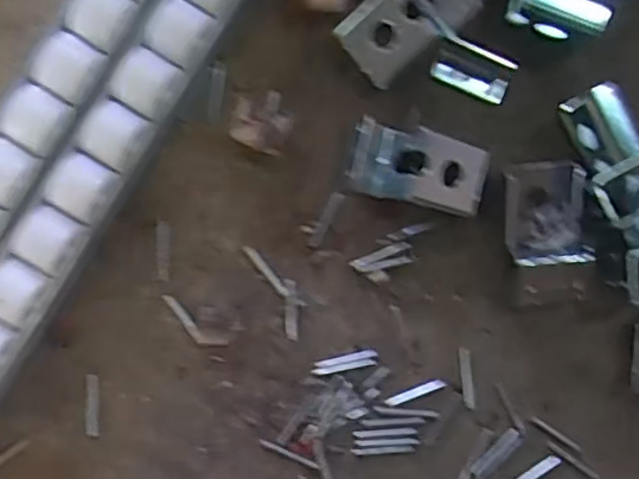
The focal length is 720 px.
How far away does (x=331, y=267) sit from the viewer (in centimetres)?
45.1

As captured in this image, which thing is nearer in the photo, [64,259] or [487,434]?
[64,259]

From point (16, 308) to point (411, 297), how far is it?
235 mm

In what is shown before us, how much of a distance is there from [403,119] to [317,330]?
0.474 ft

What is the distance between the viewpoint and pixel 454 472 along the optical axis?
450 mm

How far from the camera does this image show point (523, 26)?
44.7cm

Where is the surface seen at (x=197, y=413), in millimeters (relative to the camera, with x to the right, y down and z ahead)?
(-76, 108, 445)

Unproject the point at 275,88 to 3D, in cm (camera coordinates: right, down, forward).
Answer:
(-2.8, -9.6, 45.6)

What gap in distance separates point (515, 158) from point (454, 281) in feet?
0.285

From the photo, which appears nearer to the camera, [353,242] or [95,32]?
[95,32]

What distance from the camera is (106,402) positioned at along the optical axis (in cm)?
44.2

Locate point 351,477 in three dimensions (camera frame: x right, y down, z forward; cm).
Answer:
(2.0, 14.9, 44.9)

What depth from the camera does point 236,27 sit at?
1.466 feet

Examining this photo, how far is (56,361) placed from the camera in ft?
1.436

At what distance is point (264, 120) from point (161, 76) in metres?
0.065

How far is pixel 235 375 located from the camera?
1.468ft

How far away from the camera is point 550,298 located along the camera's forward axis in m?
0.432

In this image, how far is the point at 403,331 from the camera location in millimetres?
453

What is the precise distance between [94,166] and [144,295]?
85mm

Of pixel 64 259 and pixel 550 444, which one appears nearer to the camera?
pixel 64 259

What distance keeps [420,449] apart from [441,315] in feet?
0.279
